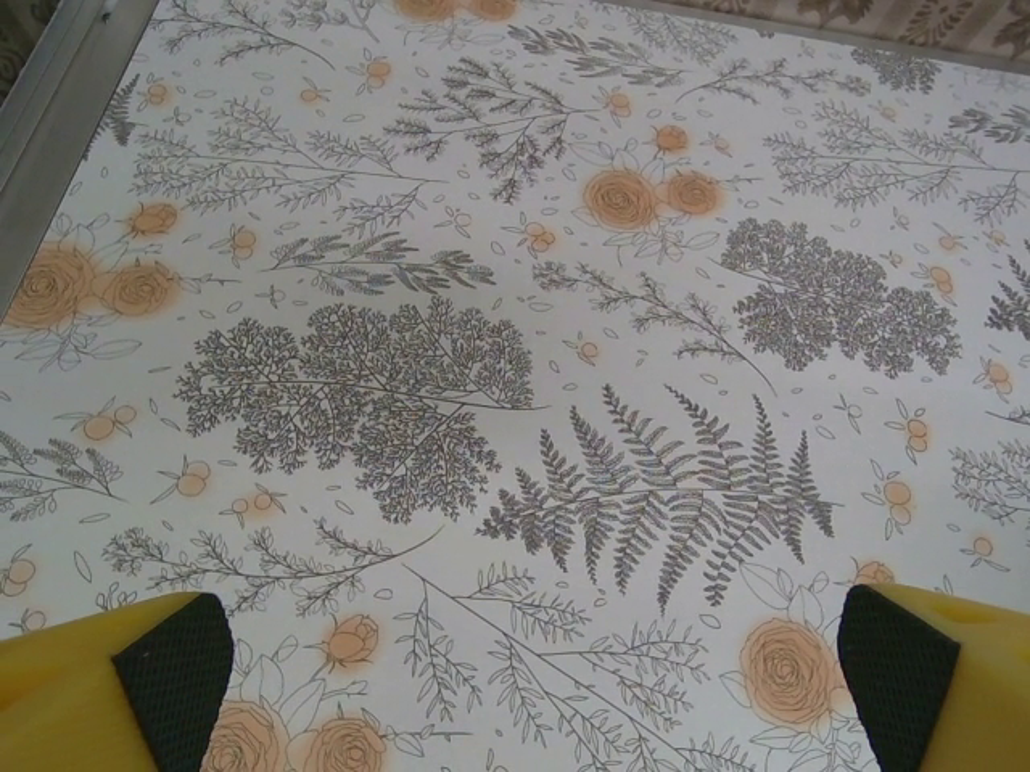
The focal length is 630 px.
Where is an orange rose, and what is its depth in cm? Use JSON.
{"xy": [789, 663], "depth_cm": 25.4}
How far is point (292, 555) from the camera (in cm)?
25.1
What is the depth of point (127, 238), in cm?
29.8
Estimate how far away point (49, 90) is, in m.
0.333
